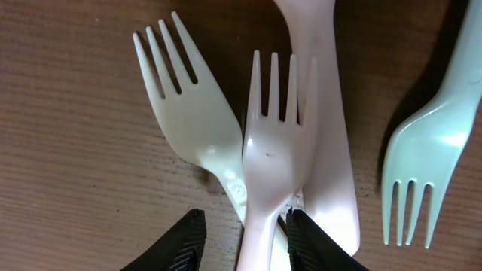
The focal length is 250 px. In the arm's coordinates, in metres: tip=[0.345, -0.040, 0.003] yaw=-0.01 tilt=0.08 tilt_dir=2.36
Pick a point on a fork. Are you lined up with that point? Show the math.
Fork: at (194, 115)
Where the gripper would land: (241, 205)
Error right in the image ≈ -0.017 m
Error up in the image ≈ 0.040 m
Image right, in the arm's axes = (cos(yaw), sin(yaw)) = (cos(-0.01), sin(-0.01)) = (1.000, -0.010)
Image up, in the arm's axes = (-sin(yaw), cos(yaw)) = (0.010, 1.000)
Move = error right × image right + error up × image up = -0.017 × (1.000, -0.010) + 0.040 × (0.010, 1.000) = (-0.017, 0.040) m
Target = tip + move = (0.345, -0.040) + (-0.017, 0.040) = (0.328, 0.000) m
Distance to move = √((-0.017)² + 0.040²) = 0.043 m
Lined up (within 0.02 m)? 0.043 ≥ 0.02, so no
